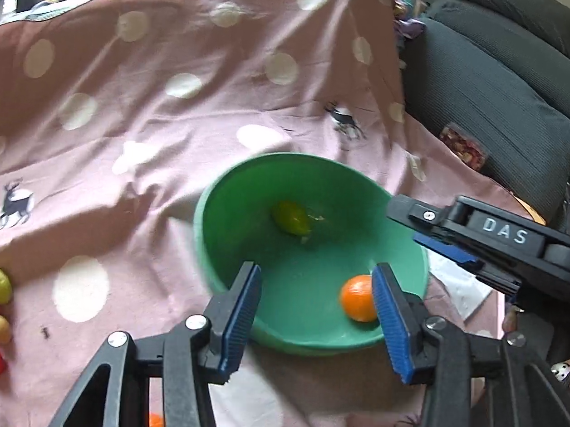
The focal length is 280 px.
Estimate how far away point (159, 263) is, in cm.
21.6
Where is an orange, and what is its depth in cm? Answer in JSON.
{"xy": [355, 294], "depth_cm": 23.8}
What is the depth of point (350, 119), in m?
0.543
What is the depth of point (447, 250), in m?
0.189
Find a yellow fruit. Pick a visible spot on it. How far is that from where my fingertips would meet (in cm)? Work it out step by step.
Where the fingertips would meet: at (319, 272), depth ≈ 13.1 cm
Yellow fruit: at (290, 216), depth ≈ 29.7 cm
Ahead = object depth - fingertip depth = 29.7 - 13.1 = 16.6 cm
Right of the fingertips ≈ -3.1 cm
Down from the fingertips ≈ -1.6 cm
Distance = √(ahead² + right² + down²) = √(16.6² + (-3.1)² + (-1.6)²) = 17.0 cm
